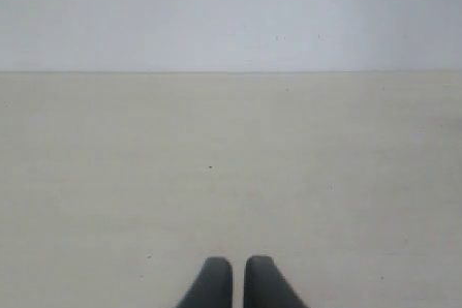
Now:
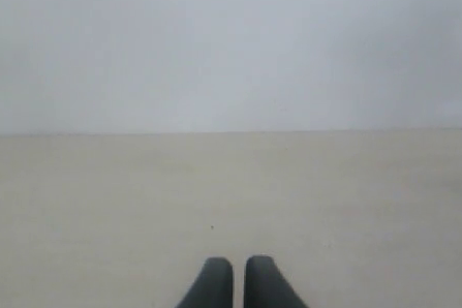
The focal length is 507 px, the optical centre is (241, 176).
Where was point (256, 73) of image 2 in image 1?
[256, 11]
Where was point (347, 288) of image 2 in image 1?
[351, 235]
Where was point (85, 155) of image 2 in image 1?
[77, 99]
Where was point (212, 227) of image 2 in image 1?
[211, 173]
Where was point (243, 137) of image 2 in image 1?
[242, 81]
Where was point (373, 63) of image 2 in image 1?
[380, 0]
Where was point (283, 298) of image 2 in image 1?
on the gripper
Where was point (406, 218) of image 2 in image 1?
[411, 163]
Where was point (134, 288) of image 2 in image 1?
[132, 235]
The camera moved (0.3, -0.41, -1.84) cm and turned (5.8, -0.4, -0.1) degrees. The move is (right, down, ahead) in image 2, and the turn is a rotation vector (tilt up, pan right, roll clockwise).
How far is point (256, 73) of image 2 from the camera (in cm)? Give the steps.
Same point in image 1: (256, 11)
Lens distortion: small
Without the rotation = (256, 11) rotated by (-5.8, 0.4, 0.1) degrees = (259, 66)
Parallax in y = 66 - 73 = -7 px, too small to triangulate
Estimated depth ~ 67.2 cm
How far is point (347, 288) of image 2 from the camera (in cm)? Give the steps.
Same point in image 1: (351, 235)
Lens distortion: small
Without the rotation = (351, 235) rotated by (-5.8, 0.4, 0.1) degrees = (356, 288)
Parallax in x = 356 - 347 = 9 px, too small to triangulate
Estimated depth ~ 42.5 cm
